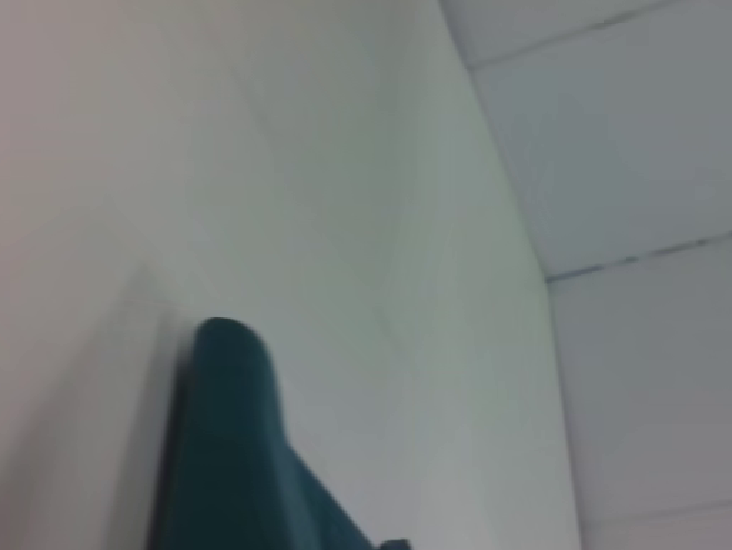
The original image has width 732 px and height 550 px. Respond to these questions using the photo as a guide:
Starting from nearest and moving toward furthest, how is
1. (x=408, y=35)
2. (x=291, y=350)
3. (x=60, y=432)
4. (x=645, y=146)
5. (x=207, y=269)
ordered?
(x=60, y=432) < (x=207, y=269) < (x=291, y=350) < (x=408, y=35) < (x=645, y=146)

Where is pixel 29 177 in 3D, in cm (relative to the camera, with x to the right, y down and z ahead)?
(-9.2, -2.7, 24.0)

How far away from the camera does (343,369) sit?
0.427 metres

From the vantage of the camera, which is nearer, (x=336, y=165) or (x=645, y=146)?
(x=336, y=165)

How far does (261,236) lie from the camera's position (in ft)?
1.226

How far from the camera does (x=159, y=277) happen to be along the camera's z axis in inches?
11.34

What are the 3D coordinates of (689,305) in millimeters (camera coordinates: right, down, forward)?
(425, 39, 1149)

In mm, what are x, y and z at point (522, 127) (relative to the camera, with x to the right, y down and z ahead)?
(196, -184, 1090)

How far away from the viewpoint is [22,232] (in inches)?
9.09

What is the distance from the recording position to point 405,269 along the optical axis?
1.910 feet

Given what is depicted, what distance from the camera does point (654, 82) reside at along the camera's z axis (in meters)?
1.029

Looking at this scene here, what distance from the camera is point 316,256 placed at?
0.429 metres

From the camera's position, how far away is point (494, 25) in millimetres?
997

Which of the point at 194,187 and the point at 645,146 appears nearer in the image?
the point at 194,187

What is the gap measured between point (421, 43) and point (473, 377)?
331mm

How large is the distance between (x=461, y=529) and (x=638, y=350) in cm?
66.5

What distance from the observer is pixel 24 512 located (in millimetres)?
207

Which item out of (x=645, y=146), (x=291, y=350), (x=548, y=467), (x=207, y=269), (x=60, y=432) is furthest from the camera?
(x=645, y=146)

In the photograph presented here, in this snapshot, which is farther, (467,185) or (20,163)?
(467,185)

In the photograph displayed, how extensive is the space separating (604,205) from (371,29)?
605 mm

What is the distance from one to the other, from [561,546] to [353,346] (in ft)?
1.781

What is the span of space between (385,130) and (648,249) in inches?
27.66

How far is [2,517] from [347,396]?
233mm
